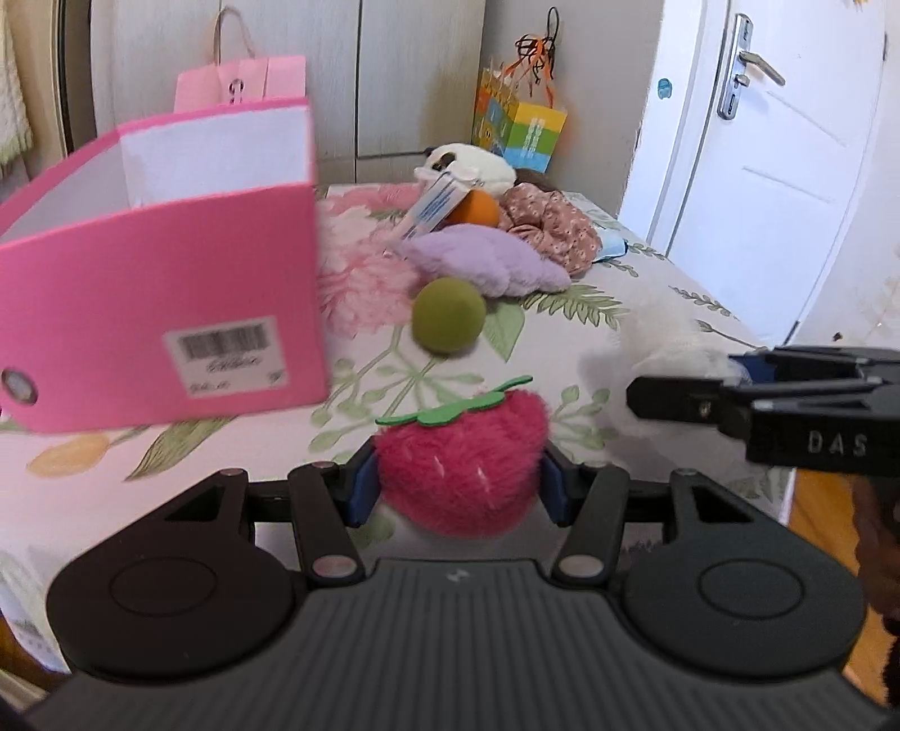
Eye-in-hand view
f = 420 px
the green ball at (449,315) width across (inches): 1.6
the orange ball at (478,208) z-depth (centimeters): 31.0
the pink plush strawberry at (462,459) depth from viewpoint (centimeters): 12.6
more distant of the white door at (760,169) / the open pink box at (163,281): white door
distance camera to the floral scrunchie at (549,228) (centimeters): 32.4
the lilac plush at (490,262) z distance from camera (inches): 9.9
